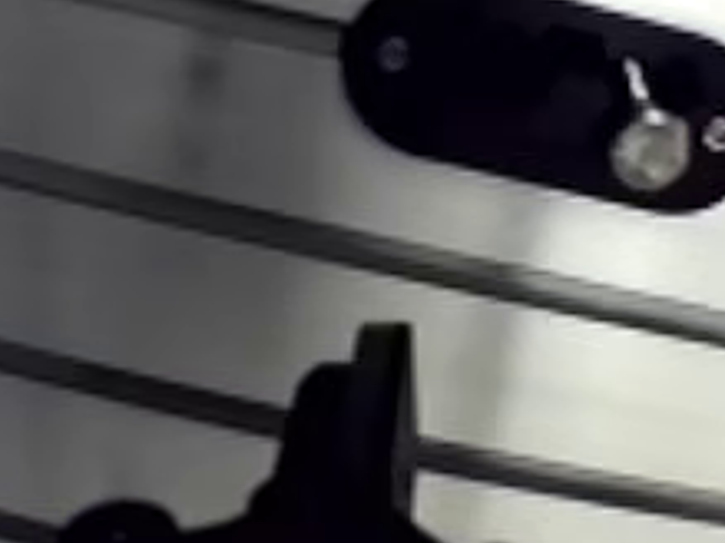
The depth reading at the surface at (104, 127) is 31 cm.
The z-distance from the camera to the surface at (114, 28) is 31 cm.
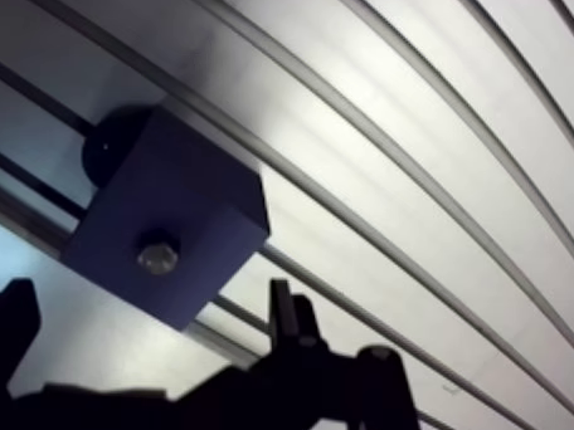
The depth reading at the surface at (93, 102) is 25 cm.
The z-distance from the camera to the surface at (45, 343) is 31 cm.
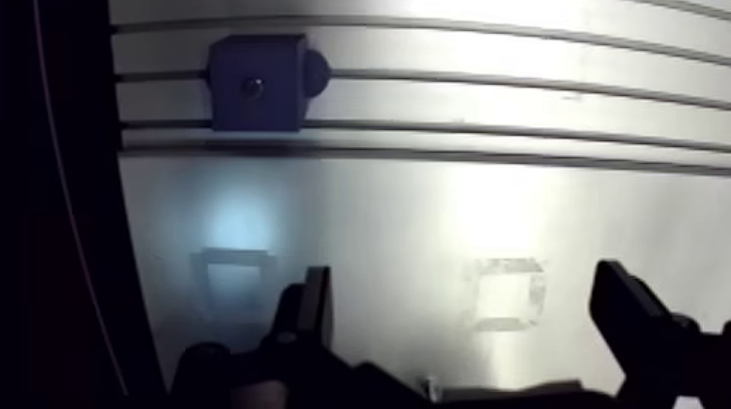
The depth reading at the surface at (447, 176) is 53 cm.
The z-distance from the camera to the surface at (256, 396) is 12 cm.
